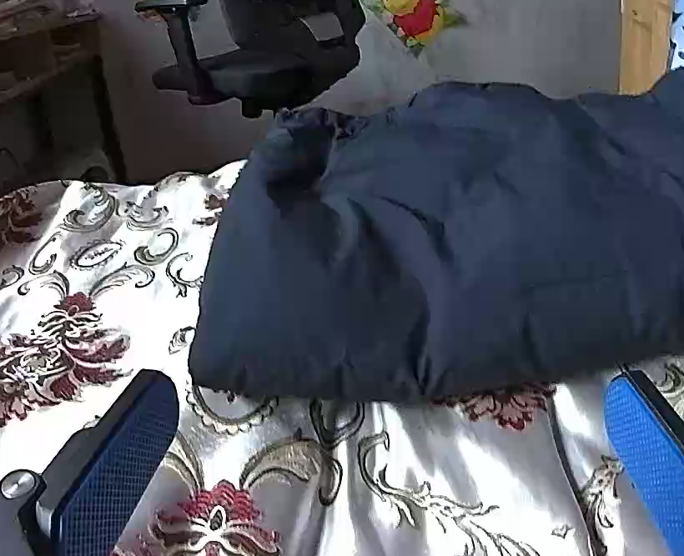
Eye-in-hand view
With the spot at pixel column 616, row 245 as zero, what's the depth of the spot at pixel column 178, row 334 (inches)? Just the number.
4.8
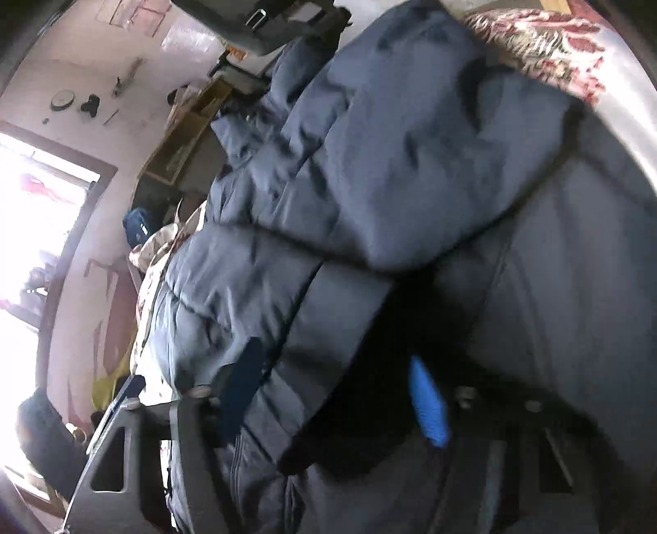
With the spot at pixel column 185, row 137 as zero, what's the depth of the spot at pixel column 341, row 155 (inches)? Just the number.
-31.3
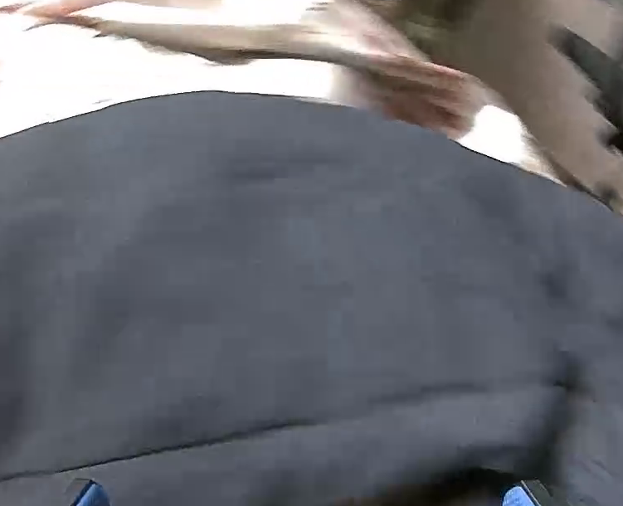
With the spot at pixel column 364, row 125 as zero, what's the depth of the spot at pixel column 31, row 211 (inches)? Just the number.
-3.6
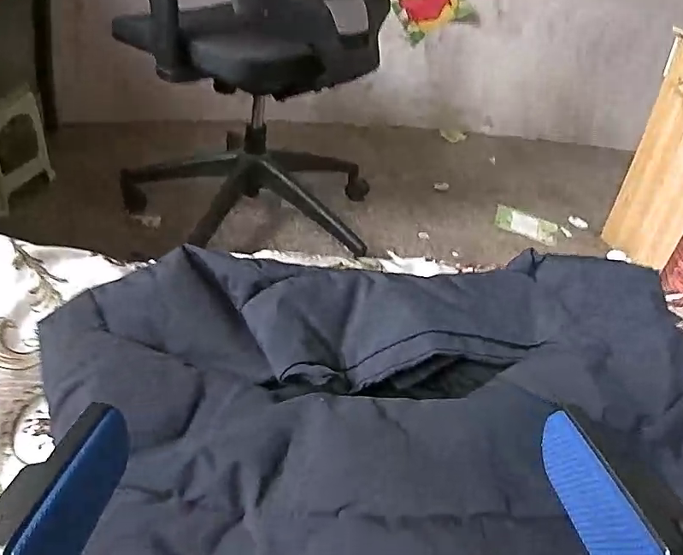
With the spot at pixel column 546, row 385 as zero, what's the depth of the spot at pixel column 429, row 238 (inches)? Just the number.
40.7
